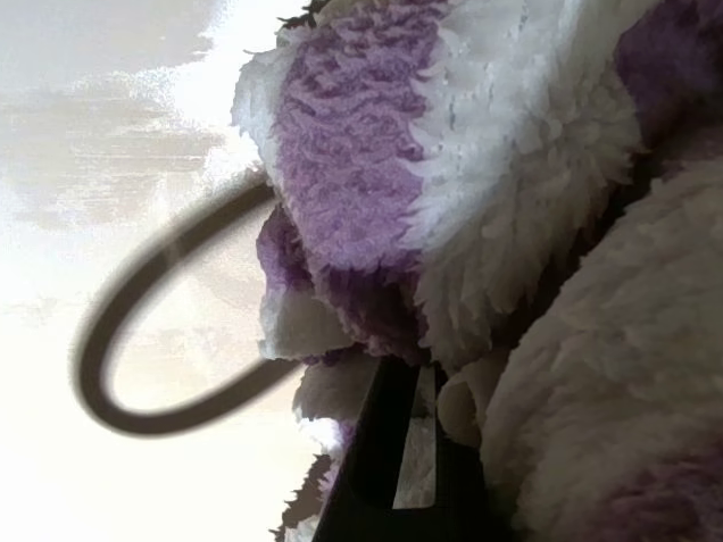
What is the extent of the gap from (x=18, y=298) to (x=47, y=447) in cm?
3.7

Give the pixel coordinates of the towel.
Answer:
[657, 330]

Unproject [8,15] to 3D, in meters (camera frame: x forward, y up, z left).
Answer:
(0.131, 0.041, 0.056)

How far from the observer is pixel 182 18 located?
0.418 ft

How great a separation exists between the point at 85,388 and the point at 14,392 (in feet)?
0.049

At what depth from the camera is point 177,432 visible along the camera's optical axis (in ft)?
0.548

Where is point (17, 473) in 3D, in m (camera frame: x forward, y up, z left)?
(0.175, -0.045, 0.075)

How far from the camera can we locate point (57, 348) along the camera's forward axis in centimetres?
16.0

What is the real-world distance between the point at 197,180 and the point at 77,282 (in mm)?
33

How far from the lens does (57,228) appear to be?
0.147 metres

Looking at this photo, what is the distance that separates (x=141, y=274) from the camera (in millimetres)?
150

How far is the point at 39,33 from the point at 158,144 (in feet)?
0.080

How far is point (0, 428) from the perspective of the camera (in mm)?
169

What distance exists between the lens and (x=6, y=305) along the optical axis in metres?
0.156

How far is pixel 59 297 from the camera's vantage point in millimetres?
154
